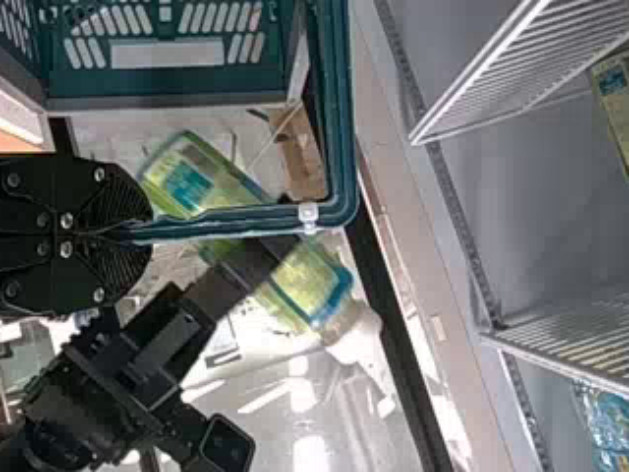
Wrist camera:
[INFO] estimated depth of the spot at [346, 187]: 21 cm
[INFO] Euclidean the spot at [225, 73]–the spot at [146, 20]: 8 cm
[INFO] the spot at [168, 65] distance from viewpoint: 38 cm
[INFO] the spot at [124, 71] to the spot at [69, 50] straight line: 5 cm
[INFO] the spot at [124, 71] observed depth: 37 cm
